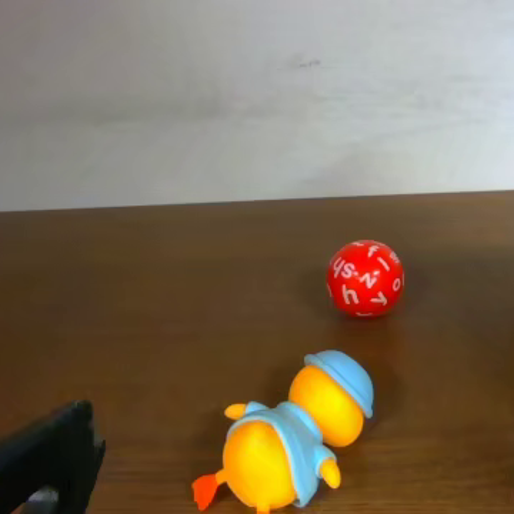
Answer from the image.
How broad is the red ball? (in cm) 6.2 cm
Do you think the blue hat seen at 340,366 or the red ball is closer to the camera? the blue hat
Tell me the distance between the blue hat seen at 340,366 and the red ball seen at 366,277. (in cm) 10.1 cm
